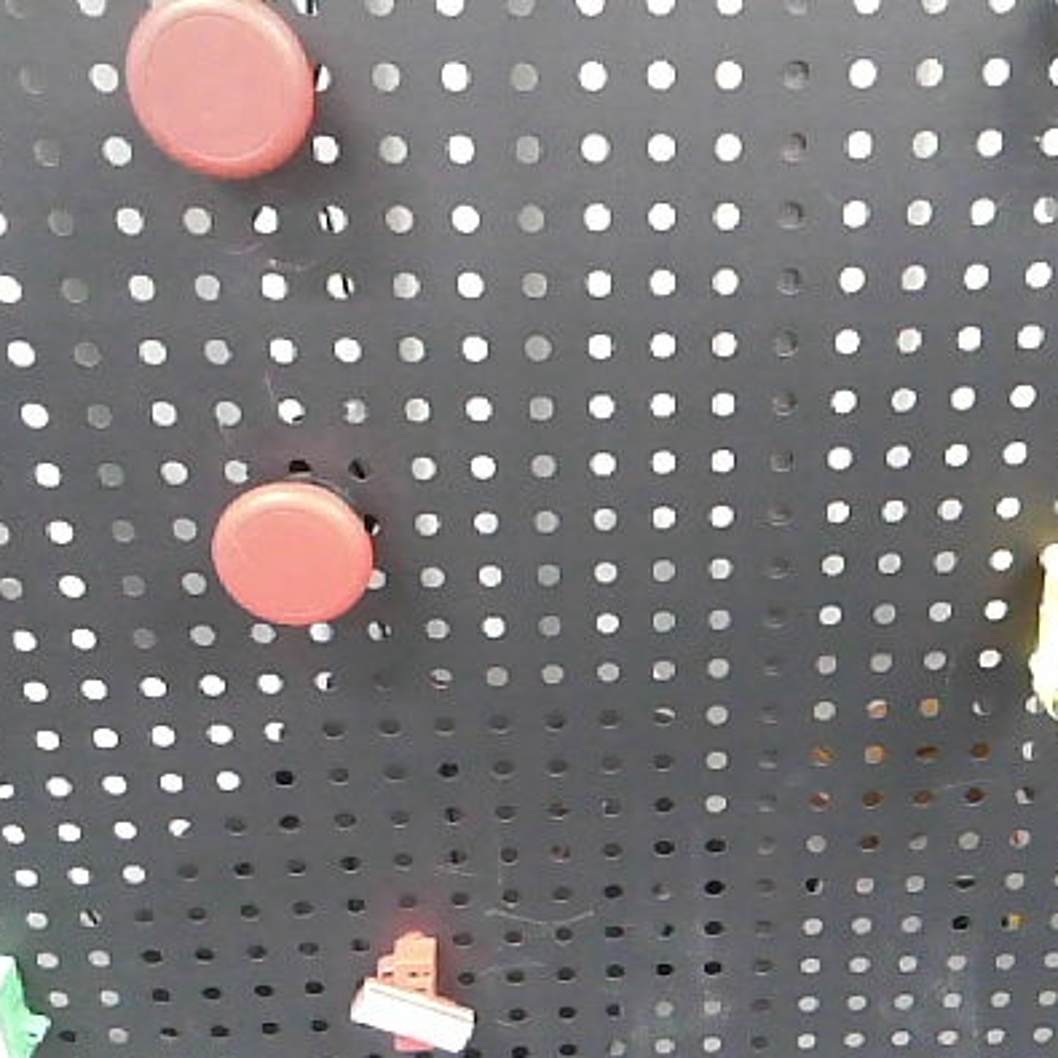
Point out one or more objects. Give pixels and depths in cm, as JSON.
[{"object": "black perforated pegboard panel", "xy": [711, 397], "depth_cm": 34.2}]
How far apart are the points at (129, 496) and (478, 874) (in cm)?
15.0
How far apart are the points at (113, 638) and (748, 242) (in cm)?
20.2
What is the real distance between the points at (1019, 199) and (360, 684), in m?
0.217
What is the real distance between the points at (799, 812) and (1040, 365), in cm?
14.9
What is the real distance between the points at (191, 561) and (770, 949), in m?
0.213
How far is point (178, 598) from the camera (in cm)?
35.8
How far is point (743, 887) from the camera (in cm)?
41.3
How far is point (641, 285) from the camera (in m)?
0.328
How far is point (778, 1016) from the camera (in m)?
0.437
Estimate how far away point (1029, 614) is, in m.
0.374
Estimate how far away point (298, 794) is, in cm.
38.7
